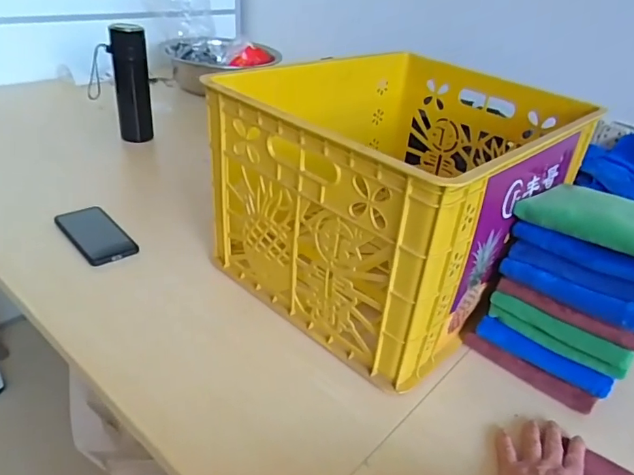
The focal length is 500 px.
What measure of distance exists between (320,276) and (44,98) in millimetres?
1087

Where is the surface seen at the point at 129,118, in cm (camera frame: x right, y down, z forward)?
(-45.2, -28.8, 122.8)

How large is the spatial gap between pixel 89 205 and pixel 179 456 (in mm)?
576

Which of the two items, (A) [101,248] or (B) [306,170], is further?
(A) [101,248]

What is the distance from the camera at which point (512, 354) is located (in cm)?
63.9

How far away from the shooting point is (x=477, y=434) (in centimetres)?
54.5

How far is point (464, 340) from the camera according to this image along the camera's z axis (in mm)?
681

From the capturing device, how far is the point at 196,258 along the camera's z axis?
82.8cm

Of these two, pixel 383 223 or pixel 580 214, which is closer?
pixel 383 223

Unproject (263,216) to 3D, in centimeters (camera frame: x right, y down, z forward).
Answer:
(-7.1, -2.9, 67.0)

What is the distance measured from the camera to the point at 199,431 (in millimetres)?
528

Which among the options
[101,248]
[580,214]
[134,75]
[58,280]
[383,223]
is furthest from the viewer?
[134,75]

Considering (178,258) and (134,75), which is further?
(134,75)

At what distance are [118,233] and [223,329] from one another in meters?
0.311

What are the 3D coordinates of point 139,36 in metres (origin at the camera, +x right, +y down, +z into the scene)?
(-0.405, -0.460, 1.162)

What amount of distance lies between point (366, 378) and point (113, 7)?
152.3 centimetres

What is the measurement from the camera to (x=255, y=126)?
62.3cm

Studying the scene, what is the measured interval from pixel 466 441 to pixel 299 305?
274 mm

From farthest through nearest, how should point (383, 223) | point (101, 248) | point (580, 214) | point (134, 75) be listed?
point (134, 75)
point (101, 248)
point (580, 214)
point (383, 223)

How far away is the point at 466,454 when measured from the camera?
1.699 ft

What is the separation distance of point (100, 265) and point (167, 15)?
1.132m

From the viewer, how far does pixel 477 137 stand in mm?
944

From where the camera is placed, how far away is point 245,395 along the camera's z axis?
0.578 meters
